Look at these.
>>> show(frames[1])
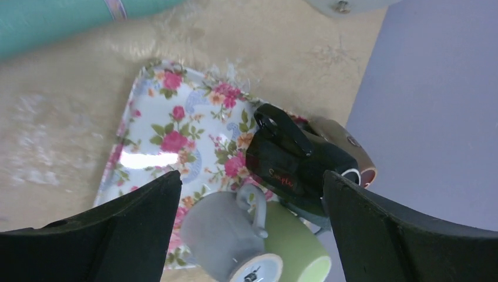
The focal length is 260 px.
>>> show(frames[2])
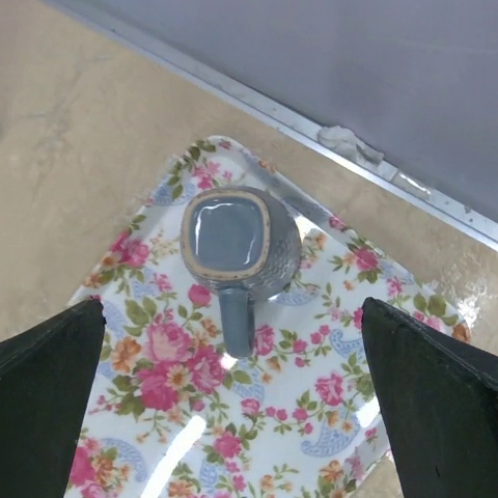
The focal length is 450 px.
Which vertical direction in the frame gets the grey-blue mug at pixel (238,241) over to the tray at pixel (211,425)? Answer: down
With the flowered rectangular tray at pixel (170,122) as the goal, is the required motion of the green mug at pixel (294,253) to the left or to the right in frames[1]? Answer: left
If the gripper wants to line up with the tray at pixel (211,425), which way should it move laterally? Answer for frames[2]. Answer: left
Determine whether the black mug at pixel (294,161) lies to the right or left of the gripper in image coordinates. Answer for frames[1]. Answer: right
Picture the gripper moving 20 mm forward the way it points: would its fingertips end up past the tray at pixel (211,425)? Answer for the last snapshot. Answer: no
